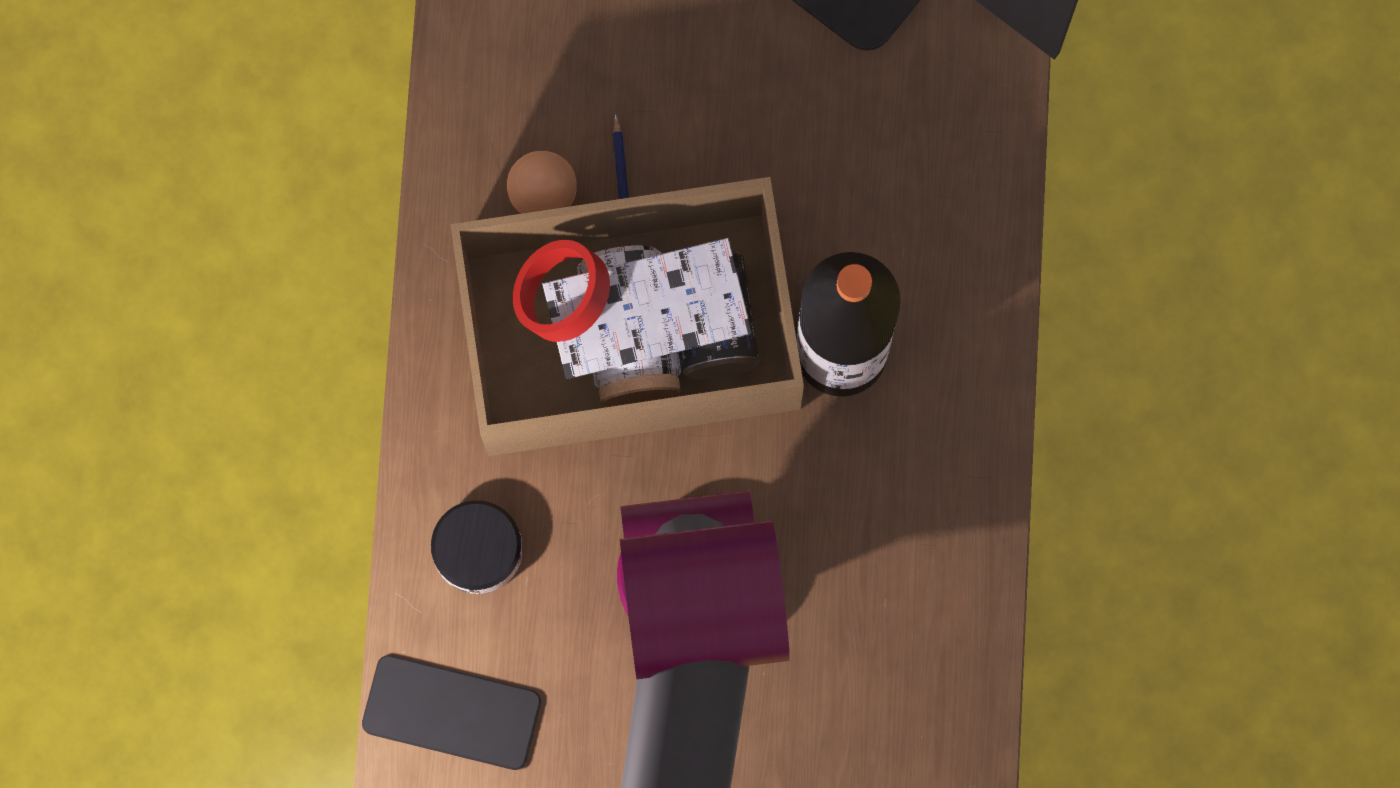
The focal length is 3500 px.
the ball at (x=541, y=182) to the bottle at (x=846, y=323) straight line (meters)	0.38
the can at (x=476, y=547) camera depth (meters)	3.27
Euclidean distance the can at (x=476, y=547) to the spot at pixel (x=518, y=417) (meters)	0.14
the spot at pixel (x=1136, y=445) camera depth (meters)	4.23
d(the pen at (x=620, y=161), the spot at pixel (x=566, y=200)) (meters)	0.08
